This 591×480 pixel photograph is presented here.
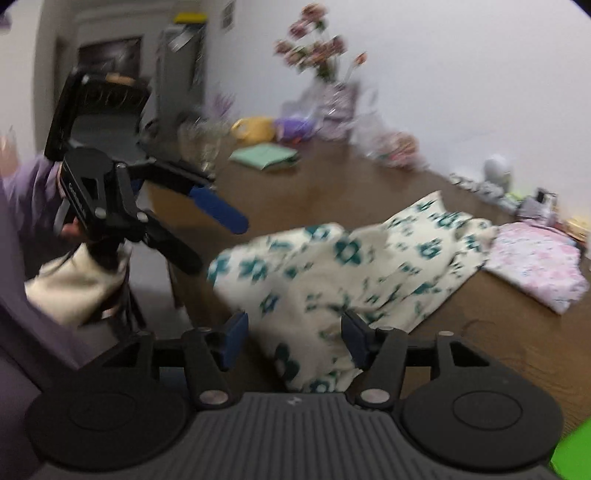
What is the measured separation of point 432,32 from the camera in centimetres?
57.1

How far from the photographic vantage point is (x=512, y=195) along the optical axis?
554 mm

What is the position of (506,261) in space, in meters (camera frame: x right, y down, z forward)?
(0.285, 0.018, 0.293)

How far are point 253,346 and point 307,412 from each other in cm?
17.4

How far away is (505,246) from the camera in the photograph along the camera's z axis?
310 millimetres

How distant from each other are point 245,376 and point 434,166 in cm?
80.5

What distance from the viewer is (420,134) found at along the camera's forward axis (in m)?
0.750

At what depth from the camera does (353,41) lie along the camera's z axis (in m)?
0.804

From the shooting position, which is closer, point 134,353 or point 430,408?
point 430,408

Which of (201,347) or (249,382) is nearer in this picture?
(201,347)

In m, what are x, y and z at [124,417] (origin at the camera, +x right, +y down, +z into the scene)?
(-0.035, 0.035, 0.041)

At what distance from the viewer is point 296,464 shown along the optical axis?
0.119ft

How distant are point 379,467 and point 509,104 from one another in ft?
2.729

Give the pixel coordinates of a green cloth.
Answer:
(263, 156)

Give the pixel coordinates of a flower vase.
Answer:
(329, 87)

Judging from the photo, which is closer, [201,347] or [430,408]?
[430,408]

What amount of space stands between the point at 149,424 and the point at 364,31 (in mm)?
1118

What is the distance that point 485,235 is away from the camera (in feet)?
1.155

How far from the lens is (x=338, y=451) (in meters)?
0.039
